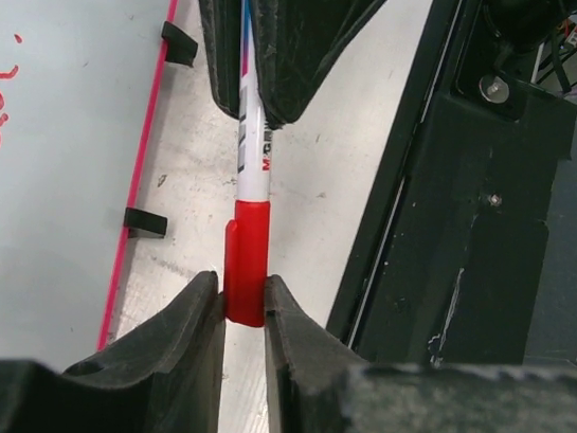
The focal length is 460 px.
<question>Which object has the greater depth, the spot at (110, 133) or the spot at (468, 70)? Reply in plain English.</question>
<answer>Of the spot at (110, 133) and the spot at (468, 70), the camera is farther from the spot at (468, 70).</answer>
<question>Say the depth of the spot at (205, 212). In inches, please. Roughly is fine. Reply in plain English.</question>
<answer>The distance from the camera to the spot at (205, 212) is 13 inches.</answer>
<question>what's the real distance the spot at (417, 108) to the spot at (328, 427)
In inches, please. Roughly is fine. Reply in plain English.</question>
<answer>The distance of the spot at (417, 108) from the spot at (328, 427) is about 16 inches.</answer>
